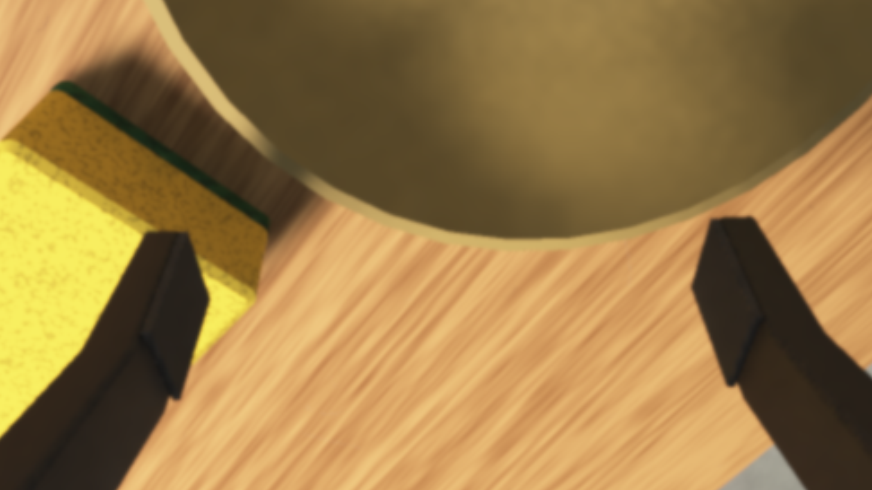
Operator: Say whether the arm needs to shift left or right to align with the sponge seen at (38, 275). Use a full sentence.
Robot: To bring the tool in line with the sponge seen at (38, 275), nudge it left.
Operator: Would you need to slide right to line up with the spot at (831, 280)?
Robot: yes
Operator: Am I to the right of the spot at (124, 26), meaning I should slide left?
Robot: yes
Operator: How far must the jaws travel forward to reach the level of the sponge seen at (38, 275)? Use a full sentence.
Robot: The sponge seen at (38, 275) lies ahead of the gripper tips, along the gripper axis, by 2.8 centimeters.
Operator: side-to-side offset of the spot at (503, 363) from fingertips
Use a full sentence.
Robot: The TCP must translate sideways to align with the spot at (503, 363), by 2.0 centimeters right.
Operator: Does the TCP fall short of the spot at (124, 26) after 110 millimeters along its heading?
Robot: no
